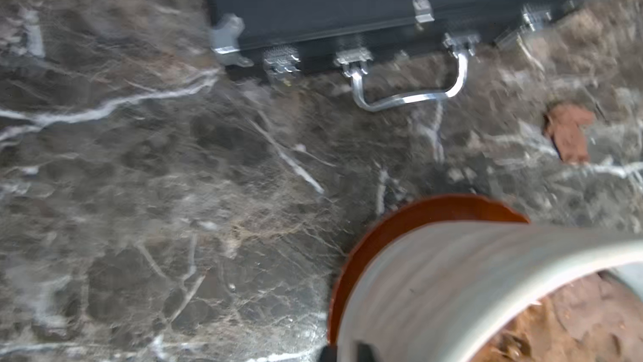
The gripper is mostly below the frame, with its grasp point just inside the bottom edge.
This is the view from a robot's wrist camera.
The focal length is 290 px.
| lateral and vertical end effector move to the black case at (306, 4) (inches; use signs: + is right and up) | [-1.1, 4.3] |
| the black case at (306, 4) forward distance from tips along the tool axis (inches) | 6.7 |
